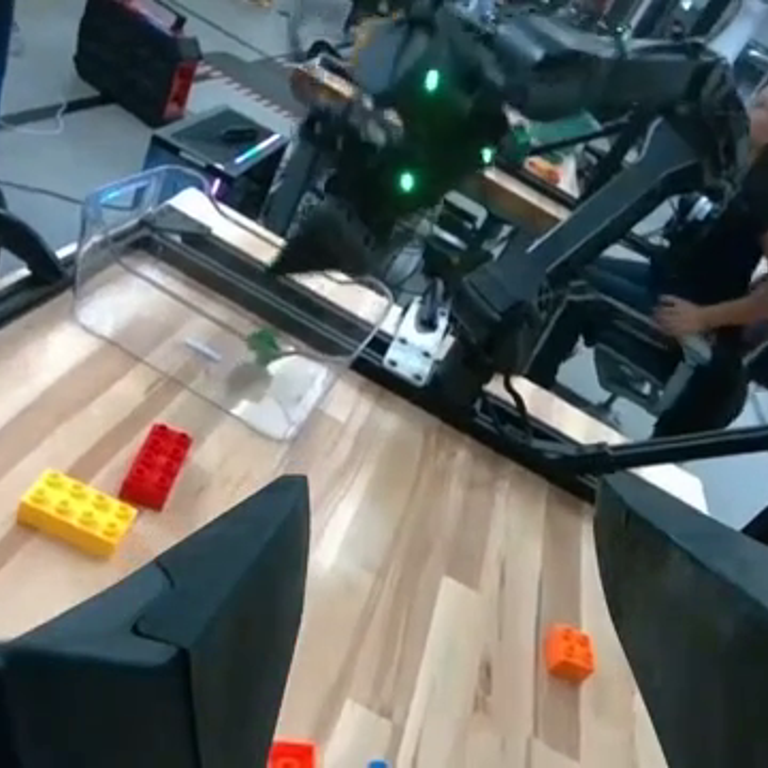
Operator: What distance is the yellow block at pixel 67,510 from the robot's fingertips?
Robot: 15.3 inches
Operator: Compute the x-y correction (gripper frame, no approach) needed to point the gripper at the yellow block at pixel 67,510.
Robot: left: 8.5 inches, then down: 6.4 inches
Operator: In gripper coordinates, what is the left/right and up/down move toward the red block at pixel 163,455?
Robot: left: 7.1 inches, then down: 6.3 inches
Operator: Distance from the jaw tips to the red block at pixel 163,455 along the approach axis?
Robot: 14.0 inches
